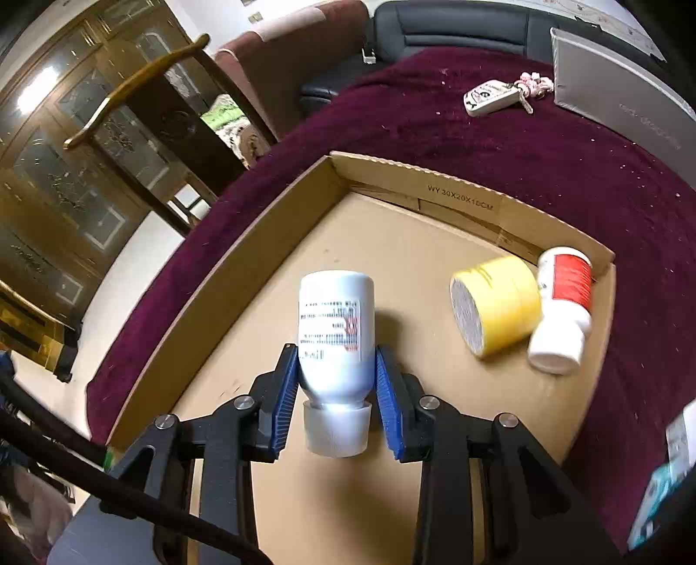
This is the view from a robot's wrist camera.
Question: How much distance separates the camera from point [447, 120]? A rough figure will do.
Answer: 8 in

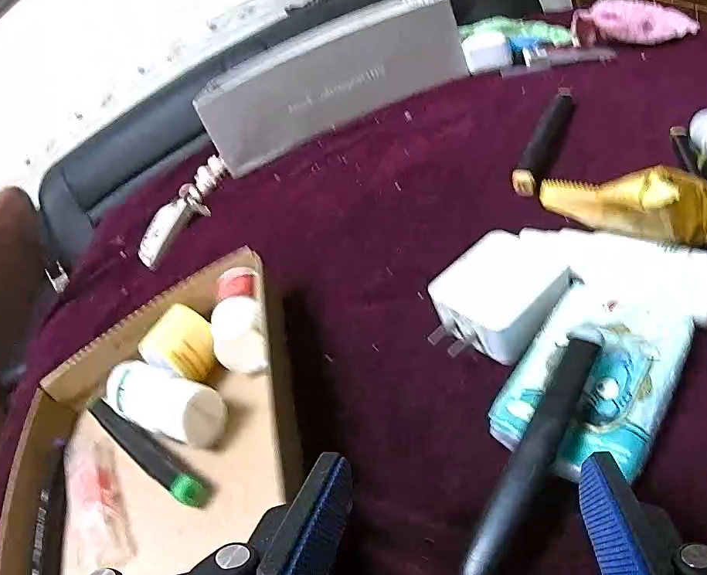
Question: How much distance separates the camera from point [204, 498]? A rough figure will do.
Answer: 8 in

